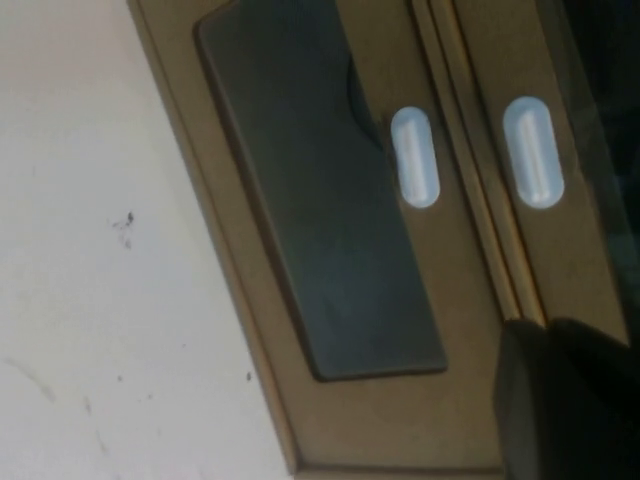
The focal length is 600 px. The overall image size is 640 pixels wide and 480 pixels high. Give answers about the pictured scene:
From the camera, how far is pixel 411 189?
0.238m

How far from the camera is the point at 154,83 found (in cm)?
31.2

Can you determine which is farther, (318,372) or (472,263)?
(318,372)

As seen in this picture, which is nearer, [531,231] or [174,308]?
[531,231]

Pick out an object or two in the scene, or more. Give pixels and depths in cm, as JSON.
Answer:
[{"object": "white handles", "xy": [415, 156], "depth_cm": 23.4}]

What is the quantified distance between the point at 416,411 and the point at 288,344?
73 millimetres

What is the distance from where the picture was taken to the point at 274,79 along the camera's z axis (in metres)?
0.267

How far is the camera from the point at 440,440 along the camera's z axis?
268 millimetres

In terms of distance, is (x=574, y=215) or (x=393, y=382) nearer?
(x=574, y=215)

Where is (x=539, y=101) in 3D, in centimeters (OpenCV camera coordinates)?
(7.8, -5.0, 20.9)

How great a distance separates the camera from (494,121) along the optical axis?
0.219 meters

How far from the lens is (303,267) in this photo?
0.287 metres

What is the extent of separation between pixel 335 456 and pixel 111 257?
5.85 inches

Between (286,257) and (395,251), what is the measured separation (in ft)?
0.196

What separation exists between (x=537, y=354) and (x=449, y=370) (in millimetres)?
172

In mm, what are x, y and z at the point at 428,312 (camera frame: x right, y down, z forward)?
(49, 28, 254)

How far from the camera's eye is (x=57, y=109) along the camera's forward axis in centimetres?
26.6

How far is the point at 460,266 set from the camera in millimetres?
241
